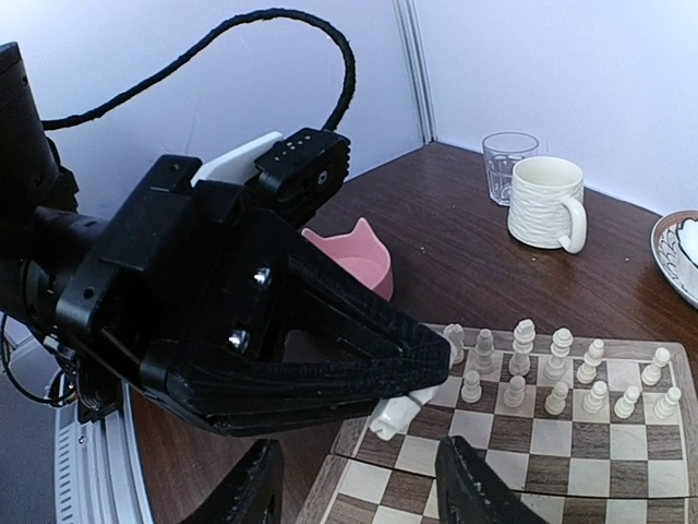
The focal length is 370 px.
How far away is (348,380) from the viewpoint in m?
0.098

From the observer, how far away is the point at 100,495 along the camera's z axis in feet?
0.843

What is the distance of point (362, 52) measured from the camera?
0.672 m

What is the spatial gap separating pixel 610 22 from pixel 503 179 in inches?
11.54

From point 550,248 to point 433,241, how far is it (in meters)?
0.154

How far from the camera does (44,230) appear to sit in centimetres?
10.9

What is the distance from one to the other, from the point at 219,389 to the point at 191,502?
26.9 centimetres

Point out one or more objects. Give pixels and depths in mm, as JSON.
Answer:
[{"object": "pink cat-ear bowl", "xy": [354, 257], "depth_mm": 471}]

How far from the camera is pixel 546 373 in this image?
10.09 inches

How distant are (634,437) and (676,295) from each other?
20.8 cm

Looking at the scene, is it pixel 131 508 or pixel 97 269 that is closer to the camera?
pixel 97 269

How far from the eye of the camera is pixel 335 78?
0.667 metres

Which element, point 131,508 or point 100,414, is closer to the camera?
point 131,508

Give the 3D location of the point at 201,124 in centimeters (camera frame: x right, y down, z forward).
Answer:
(-26.0, -22.7, 56.4)

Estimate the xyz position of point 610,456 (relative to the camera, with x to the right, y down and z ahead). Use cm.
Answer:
(17.8, 13.8, 19.0)

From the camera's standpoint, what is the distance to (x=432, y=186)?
24.04 inches

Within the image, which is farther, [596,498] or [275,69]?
[275,69]

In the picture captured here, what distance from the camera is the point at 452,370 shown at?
0.953 ft
